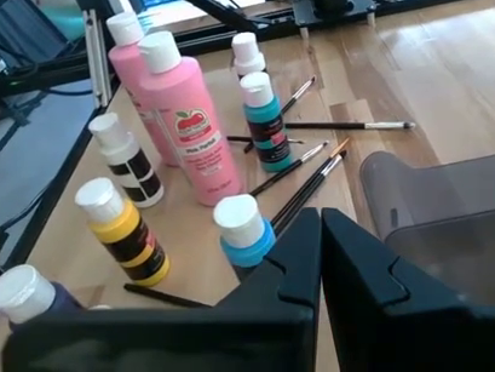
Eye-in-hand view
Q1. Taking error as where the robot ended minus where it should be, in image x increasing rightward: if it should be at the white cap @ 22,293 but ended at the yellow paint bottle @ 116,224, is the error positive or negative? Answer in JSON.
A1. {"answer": "positive"}

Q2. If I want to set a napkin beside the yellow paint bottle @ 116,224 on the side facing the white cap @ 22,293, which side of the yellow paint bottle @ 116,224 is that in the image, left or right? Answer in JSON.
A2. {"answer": "left"}

